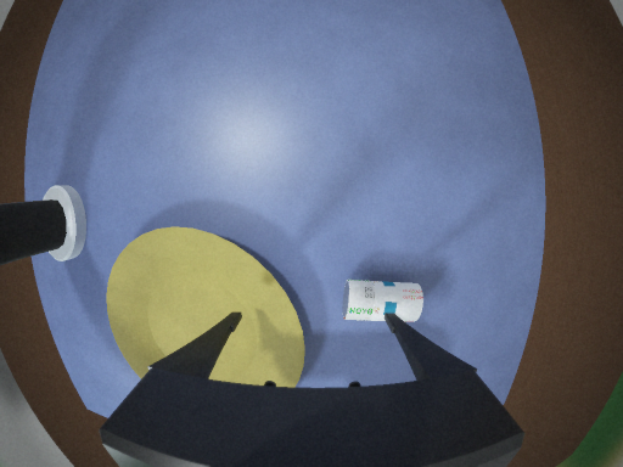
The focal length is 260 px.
> What depth would a depth sensor at the camera report for the plate located at (194, 296), in cm? No need to be exact. Answer in a sentence.
The estimated depth of the plate located at (194, 296) from the camera is 22 cm.
> How far back from the lens is the battery located at (381, 300), in cm? No need to be exact. Answer in a sentence.
From the look of it, the battery located at (381, 300) is 19 cm from the camera.
> I'm checking: point (353, 223) further than 16 cm from the camera? Answer yes or no.
yes
> Camera distance of point (389, 55), in cm? No need to be exact. Answer in a sentence.
Point (389, 55) appears at a camera distance of 19 cm.
> How far is point (146, 26) from me, looking through this camera, in cm? No need to be exact. Answer in a sentence.
In camera coordinates, point (146, 26) has a depth of 18 cm.
